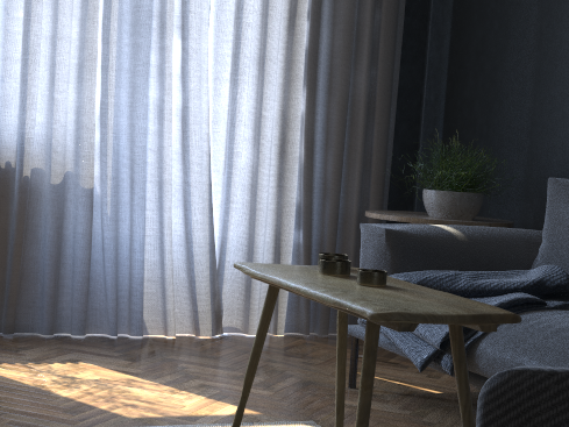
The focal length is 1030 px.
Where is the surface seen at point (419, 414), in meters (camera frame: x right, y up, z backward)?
(0.44, -0.66, -3.36)

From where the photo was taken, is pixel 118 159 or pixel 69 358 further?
pixel 118 159

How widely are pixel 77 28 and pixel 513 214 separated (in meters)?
1.98

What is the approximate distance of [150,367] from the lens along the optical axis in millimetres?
3785

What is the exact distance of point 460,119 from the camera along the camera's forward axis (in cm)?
479

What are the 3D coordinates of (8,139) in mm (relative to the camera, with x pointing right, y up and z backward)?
(-1118, 302, -4150)

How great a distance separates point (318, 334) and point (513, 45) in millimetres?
1546

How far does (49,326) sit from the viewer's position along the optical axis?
4224mm

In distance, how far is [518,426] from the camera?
1232mm

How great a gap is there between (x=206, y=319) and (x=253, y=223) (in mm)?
471

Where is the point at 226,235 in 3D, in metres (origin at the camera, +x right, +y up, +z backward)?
(-0.26, -0.10, -4.51)

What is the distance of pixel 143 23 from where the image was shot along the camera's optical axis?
14.0 ft

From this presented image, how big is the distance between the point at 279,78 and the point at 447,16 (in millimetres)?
917

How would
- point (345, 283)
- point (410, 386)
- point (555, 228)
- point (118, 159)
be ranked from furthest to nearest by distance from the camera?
point (118, 159)
point (410, 386)
point (555, 228)
point (345, 283)

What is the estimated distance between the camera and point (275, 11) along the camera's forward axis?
178 inches

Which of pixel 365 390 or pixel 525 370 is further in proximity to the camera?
pixel 365 390

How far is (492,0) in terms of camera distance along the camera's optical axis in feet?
15.1

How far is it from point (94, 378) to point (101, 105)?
125 cm

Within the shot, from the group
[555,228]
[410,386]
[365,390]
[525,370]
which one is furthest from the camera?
[410,386]

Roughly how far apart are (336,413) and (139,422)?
718 millimetres

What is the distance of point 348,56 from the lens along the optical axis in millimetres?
4672

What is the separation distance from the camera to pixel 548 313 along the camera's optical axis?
293cm

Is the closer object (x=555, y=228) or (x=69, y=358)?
(x=555, y=228)
